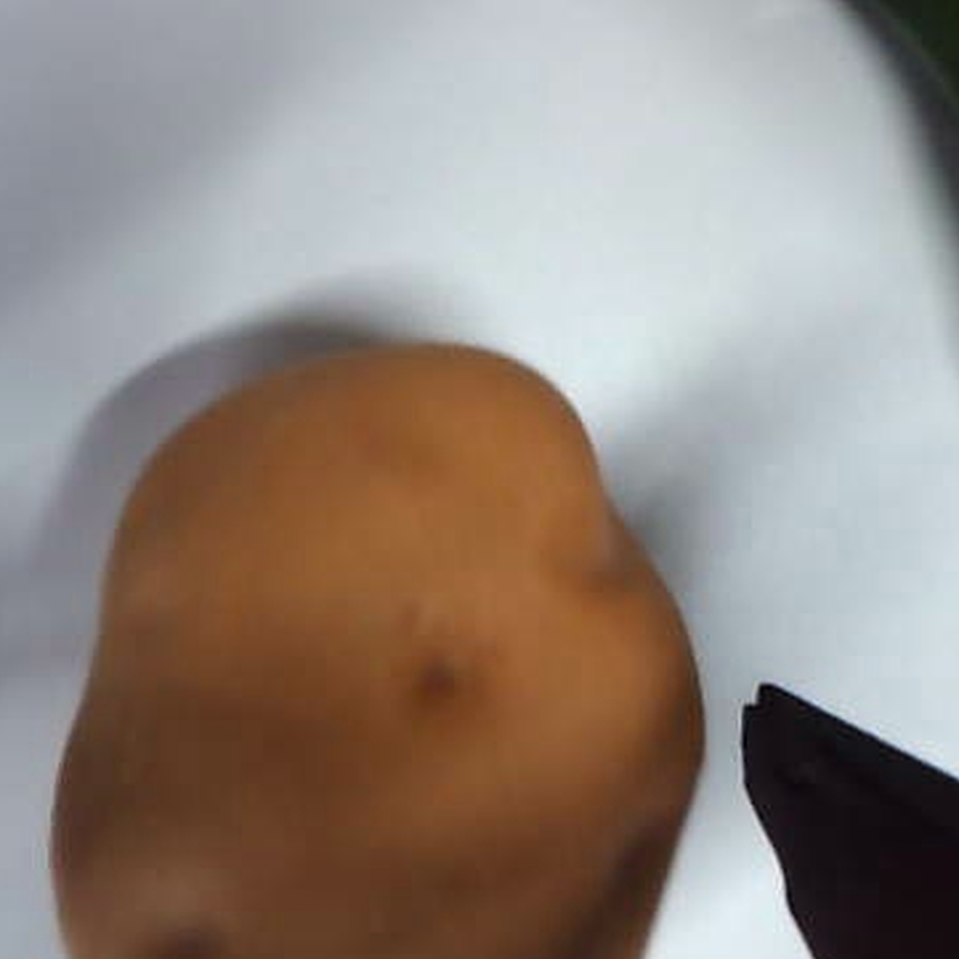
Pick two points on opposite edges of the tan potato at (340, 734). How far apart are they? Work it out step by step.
Actual size ≈ 6.0 cm
Endpoints: (73, 734), (699, 734)
Apparent size = 699 - 73 = 626 px
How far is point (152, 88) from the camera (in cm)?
16.3
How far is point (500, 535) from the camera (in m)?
0.109
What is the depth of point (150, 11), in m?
0.162
